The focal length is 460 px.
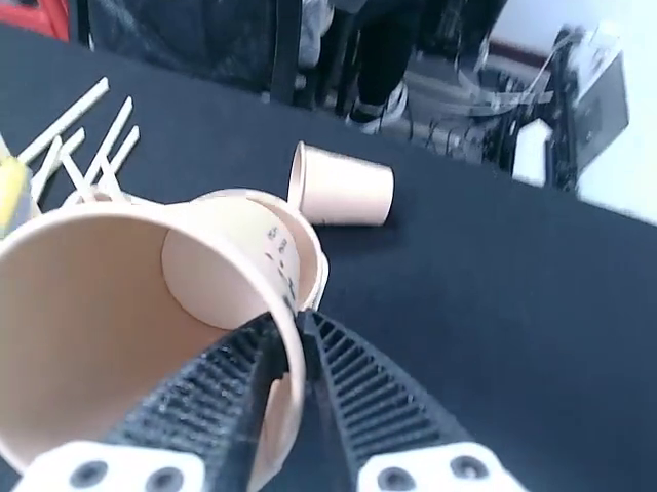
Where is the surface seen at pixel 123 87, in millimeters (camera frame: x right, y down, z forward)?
(-218, -168, 511)

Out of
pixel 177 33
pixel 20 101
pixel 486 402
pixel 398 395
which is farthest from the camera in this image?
pixel 177 33

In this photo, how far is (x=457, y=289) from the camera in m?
0.434

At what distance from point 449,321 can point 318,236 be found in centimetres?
14.3

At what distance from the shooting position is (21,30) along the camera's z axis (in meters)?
0.537

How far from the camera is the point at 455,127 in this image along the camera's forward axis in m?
1.438

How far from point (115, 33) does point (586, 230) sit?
0.693m

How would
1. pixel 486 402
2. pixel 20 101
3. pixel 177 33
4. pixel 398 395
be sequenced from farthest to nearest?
pixel 177 33 → pixel 20 101 → pixel 486 402 → pixel 398 395

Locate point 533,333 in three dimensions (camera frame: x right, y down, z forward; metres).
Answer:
(0.189, 0.083, 0.420)

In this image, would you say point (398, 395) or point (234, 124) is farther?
point (234, 124)

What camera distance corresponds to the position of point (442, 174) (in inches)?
19.62

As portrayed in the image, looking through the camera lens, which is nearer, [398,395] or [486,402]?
[398,395]

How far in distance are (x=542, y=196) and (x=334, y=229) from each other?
9.03 inches

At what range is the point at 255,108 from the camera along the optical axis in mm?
518

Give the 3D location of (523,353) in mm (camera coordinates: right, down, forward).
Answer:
(175, 99, 410)

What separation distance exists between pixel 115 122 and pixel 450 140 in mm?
1121

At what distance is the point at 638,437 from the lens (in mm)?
385

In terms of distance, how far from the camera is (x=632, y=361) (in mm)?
417

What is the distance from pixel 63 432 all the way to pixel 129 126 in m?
0.414

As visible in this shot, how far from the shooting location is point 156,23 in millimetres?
698

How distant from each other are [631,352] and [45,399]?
0.462 m

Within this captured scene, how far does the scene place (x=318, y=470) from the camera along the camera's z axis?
34.9 centimetres

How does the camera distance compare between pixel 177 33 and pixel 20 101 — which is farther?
pixel 177 33
